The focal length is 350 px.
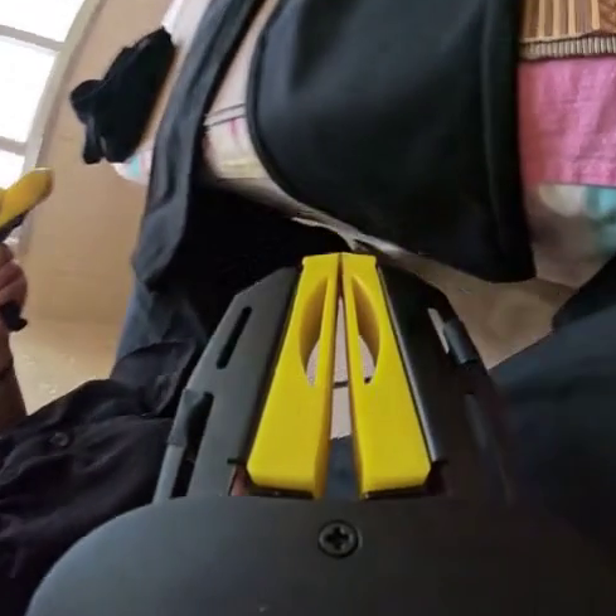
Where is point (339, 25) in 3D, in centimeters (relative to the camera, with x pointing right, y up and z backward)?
(1.7, 18.5, -18.6)

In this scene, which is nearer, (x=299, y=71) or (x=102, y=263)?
(x=299, y=71)

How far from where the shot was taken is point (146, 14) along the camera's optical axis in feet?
3.329

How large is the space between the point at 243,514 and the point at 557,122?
17.3 cm

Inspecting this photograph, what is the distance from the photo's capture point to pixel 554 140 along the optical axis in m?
0.119

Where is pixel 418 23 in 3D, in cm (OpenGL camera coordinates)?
(5.7, 15.1, -14.4)

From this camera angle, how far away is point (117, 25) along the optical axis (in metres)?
0.984

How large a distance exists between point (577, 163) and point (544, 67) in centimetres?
4.5

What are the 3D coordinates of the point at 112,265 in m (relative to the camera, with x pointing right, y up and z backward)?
(-0.835, 0.164, -1.381)

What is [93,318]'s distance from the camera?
1.416 m

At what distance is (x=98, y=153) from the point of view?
2.260 ft

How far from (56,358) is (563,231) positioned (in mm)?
1353

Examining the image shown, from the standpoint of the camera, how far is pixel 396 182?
19.0cm

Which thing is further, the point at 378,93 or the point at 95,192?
the point at 95,192

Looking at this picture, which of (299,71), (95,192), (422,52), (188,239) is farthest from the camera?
(95,192)

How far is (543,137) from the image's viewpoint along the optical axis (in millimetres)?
122

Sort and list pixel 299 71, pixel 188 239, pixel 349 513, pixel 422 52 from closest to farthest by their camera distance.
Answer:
pixel 349 513 → pixel 422 52 → pixel 299 71 → pixel 188 239

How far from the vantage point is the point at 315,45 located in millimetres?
201

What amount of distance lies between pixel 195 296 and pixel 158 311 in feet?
0.209

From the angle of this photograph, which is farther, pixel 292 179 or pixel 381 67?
pixel 292 179

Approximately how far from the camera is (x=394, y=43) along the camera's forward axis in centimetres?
15.6

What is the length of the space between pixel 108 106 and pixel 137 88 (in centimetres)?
7.3

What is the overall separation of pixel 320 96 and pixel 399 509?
0.225 meters
